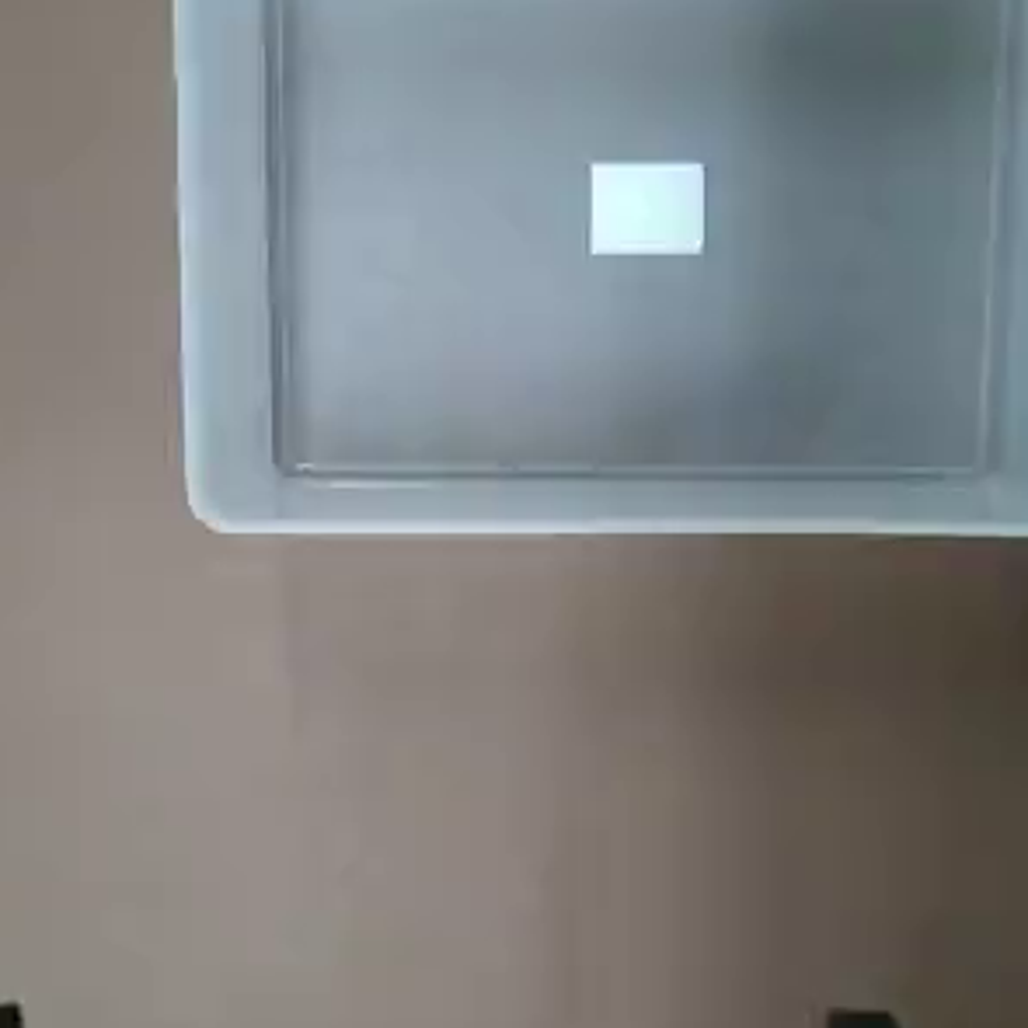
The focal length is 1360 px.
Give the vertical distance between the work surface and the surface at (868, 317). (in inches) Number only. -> 0
